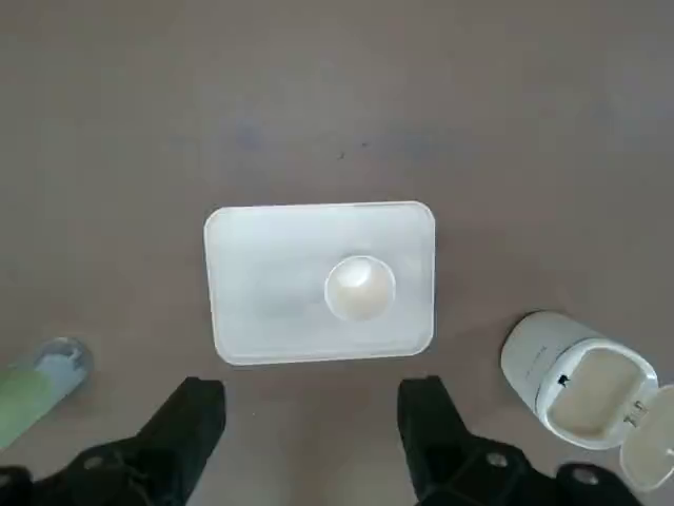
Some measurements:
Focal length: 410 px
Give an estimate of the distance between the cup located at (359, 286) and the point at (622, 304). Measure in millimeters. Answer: 392 mm.
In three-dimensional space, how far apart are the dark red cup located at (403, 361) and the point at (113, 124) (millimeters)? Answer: No dark red cup in view.
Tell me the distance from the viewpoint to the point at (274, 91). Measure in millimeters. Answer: 512 mm.
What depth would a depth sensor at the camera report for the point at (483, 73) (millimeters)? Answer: 522 mm.
